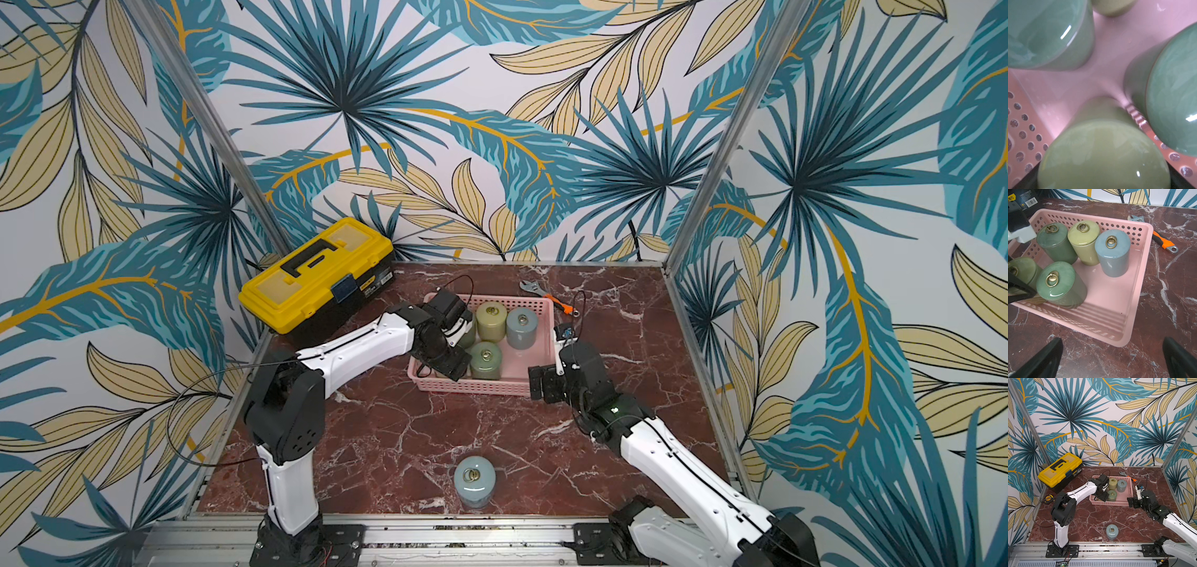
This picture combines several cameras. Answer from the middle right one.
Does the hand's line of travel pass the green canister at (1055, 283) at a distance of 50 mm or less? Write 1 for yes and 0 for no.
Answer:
0
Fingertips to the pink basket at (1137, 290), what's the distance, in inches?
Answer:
The distance separating the pink basket at (1137, 290) from the fingertips is 4.4 in.
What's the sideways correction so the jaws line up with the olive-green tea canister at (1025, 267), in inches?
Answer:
The lateral move that lines the hand up with the olive-green tea canister at (1025, 267) is 7.0 in left.
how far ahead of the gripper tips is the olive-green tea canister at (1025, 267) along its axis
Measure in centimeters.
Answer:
Projected onto the approach axis, the distance from the fingertips to the olive-green tea canister at (1025, 267) comes to 14.3 cm.
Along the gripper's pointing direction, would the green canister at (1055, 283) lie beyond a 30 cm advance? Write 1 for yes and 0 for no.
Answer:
0
